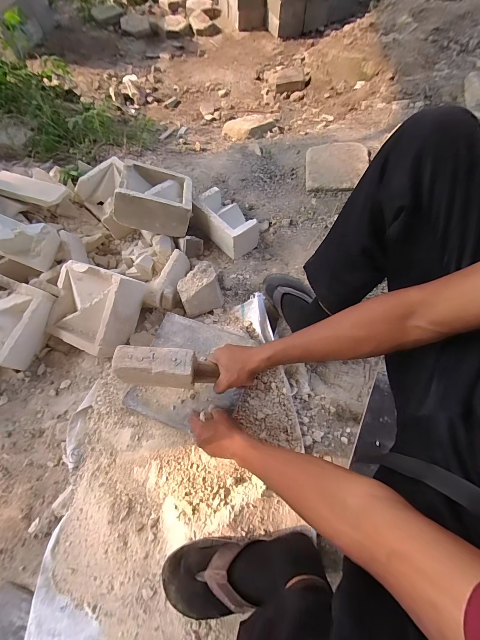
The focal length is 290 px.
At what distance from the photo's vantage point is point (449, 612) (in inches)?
7.62

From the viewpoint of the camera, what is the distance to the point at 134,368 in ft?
1.611

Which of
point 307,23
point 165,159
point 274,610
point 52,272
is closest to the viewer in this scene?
point 274,610

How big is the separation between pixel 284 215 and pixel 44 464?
92.5cm

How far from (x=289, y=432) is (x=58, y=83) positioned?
1900 millimetres

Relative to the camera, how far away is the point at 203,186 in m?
1.015

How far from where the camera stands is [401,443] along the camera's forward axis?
1.320 feet

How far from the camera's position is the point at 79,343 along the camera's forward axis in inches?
28.00

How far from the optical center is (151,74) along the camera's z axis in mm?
1796

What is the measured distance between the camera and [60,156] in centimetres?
111.3

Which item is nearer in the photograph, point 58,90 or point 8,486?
point 8,486

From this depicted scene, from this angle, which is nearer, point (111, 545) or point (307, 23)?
point (111, 545)

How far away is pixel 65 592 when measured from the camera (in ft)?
1.785

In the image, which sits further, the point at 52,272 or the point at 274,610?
the point at 52,272

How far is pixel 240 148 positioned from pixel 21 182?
2.462 ft

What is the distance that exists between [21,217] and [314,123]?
1379 millimetres

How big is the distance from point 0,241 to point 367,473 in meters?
0.942

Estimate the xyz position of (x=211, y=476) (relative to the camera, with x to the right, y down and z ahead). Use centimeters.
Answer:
(-5.7, 30.7, 56.7)

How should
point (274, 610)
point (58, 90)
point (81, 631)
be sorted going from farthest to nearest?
point (58, 90), point (81, 631), point (274, 610)

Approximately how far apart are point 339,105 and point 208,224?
1.173 meters

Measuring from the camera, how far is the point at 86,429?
2.130ft

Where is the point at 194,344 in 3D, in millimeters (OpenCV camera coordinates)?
(-108, 58, 687)

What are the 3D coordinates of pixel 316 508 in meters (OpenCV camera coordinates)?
(0.085, 0.208, 0.318)
